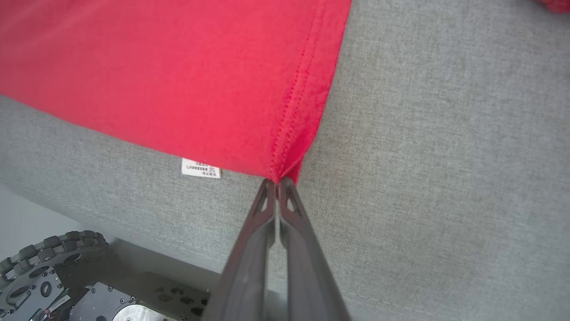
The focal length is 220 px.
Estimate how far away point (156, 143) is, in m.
0.125
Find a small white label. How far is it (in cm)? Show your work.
Position in the image: (200, 168)
Opposite edges: (180, 165), (221, 174)
Apparent size = √((221 - 180)² + (174 - 165)²) = 42 px
Actual size ≈ 2.5 cm
Depth = focal length × actual size / apparent size = 220 × 2.5 / 42 = 13.1 cm
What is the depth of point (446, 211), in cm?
10.3
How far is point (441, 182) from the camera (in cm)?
10.3
